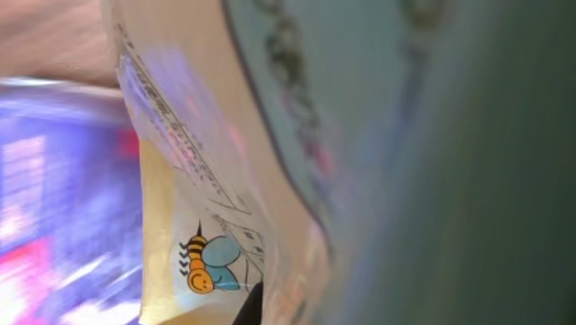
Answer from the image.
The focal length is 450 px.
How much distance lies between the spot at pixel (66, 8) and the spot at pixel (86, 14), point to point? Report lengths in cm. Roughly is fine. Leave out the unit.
1
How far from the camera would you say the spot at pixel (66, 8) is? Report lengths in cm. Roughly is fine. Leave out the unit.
22
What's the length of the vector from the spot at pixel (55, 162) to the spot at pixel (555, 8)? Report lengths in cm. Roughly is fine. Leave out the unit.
24
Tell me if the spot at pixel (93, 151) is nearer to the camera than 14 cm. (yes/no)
no
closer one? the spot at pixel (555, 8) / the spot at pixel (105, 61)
spot at pixel (555, 8)
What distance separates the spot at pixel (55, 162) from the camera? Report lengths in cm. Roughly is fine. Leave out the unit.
24
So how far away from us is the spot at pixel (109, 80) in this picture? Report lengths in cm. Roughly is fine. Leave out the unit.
23
